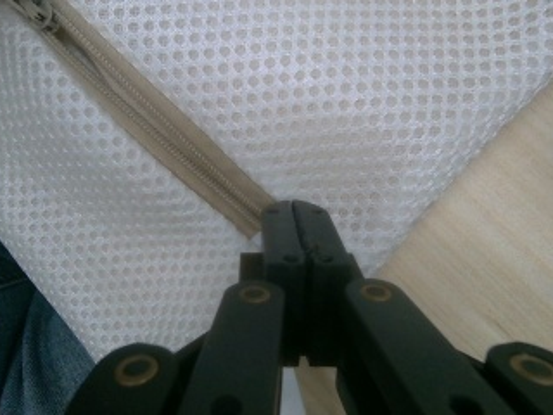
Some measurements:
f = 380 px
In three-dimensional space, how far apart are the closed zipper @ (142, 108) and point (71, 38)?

roughly 1.0 inches

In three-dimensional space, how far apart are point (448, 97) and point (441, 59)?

roughly 0.4 inches

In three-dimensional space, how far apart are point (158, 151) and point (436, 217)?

roughly 3.2 inches

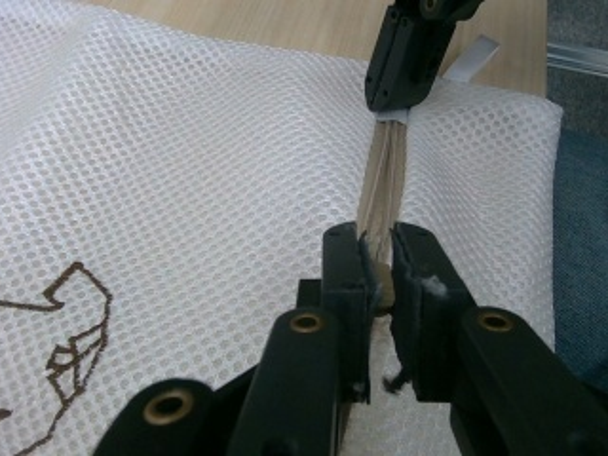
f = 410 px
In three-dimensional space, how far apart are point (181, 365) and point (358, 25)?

roughly 7.1 inches

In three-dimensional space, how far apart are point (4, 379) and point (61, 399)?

roughly 0.8 inches

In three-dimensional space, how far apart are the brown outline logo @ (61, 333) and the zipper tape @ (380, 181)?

roughly 4.9 inches

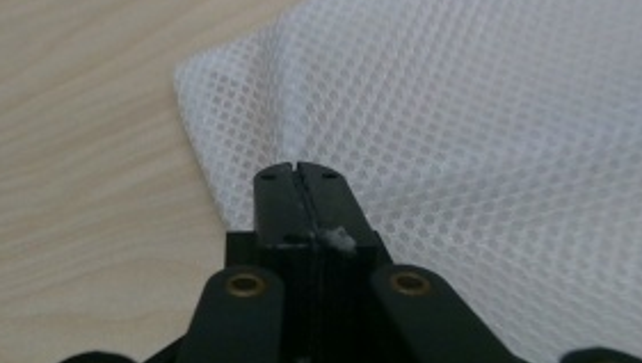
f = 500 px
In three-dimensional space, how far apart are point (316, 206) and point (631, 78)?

roughly 4.9 inches

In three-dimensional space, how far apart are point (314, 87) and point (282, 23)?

roughly 1.2 inches

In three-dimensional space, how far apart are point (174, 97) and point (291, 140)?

roughly 2.0 inches

